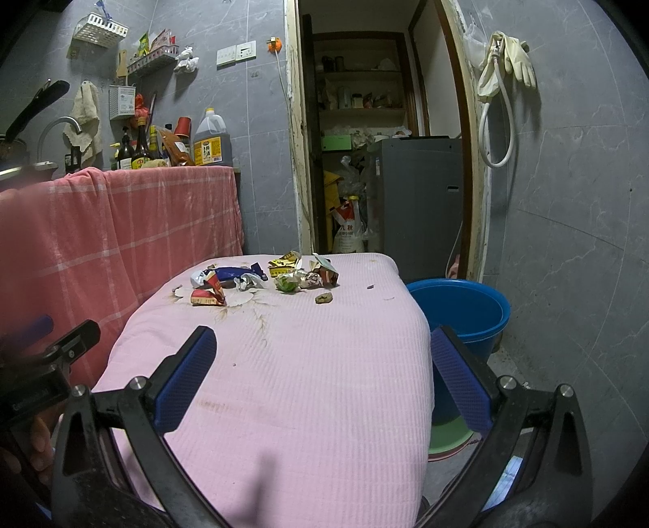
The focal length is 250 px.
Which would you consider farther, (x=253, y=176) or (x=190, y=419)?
(x=253, y=176)

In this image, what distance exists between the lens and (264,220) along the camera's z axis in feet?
3.056

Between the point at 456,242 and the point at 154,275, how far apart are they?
1.377 m

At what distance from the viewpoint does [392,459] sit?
135mm

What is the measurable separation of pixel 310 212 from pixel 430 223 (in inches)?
27.42

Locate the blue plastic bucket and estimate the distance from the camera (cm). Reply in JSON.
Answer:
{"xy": [471, 313], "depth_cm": 52.9}

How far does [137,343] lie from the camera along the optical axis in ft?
0.846

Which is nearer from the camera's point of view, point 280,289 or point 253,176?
point 280,289

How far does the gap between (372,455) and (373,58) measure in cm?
253.9

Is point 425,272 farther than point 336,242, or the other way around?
point 336,242

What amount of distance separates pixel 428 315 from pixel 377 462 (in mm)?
522

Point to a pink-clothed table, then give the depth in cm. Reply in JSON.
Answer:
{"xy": [308, 386], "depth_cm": 20.6}

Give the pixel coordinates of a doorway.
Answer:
[377, 134]

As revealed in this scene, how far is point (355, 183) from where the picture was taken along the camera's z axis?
178.8 cm

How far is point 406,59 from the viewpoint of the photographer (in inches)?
62.17

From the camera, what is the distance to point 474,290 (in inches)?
20.41

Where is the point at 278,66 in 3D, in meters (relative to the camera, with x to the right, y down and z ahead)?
(-0.158, -0.729, 0.731)

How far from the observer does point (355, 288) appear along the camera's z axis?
1.229 ft

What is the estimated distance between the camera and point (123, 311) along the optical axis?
33.3cm

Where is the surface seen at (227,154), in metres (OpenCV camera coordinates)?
(-0.340, -0.380, 0.820)
